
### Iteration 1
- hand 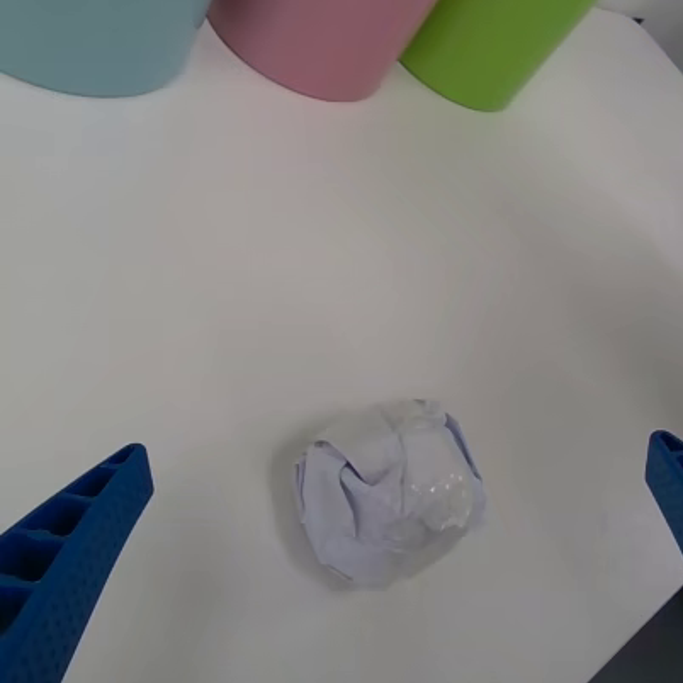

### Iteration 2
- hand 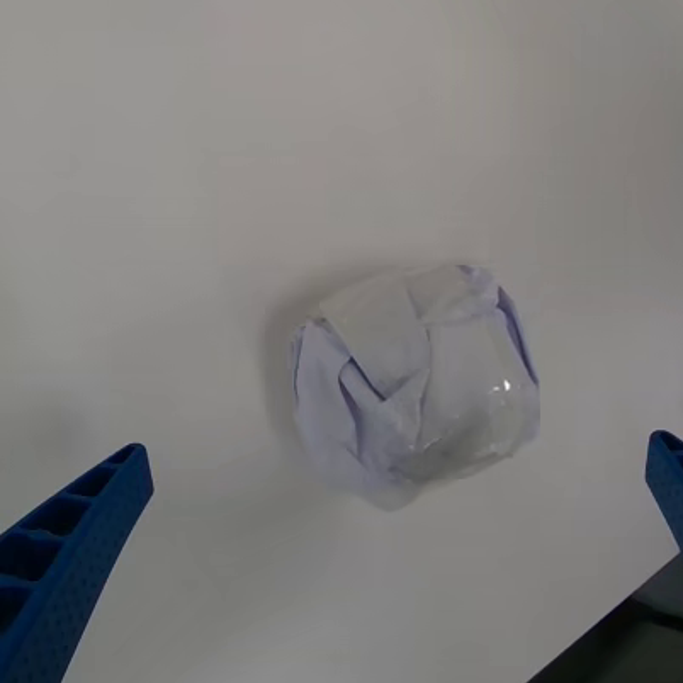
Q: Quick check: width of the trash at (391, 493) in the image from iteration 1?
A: 3.0 inches
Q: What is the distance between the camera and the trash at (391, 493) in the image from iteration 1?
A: 10.0 inches
